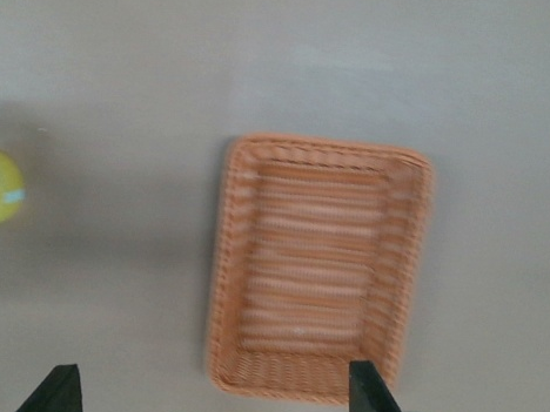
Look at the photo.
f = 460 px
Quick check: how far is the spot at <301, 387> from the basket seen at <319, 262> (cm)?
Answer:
Approximately 16.5 cm
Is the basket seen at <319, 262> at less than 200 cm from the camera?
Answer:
Yes
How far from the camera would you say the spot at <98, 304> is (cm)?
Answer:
Approximately 61.3 cm
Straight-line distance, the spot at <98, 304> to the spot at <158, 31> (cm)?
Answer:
Approximately 37.3 cm
